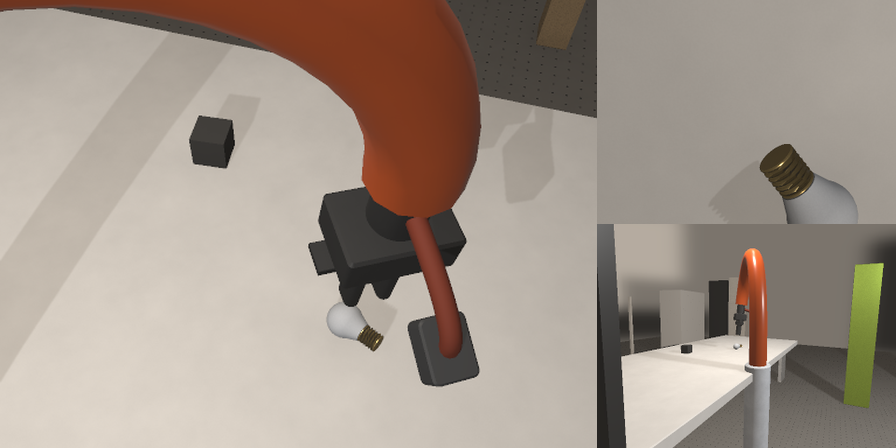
how far is the spot at pixel (879,5) from the bulb at (811,201) in real life
Tell me briefly.
=> approx 8.0 cm
Order the bulb at (811,201) and the spot at pixel (861,193) by distance to the camera: which is closest? Tell me briefly.
=> The bulb at (811,201) is closer to the camera.
what is the distance from camera to the spot at pixel (664,215) minus the distance to the spot at pixel (836,3)
Tell me briefly.
=> I'd say 4.3 cm.
Give me the depth of the spot at pixel (803,168). Tell me briefly.
=> Roughly 14.3 cm.
What is the distance between the camera and the spot at pixel (879,5)? Tell me briefly.
=> The camera is 13.5 cm from the spot at pixel (879,5).
Measure how far the spot at pixel (861,193) and the spot at pixel (836,3) are from each other. Tell me briefly.
=> ~8.8 cm
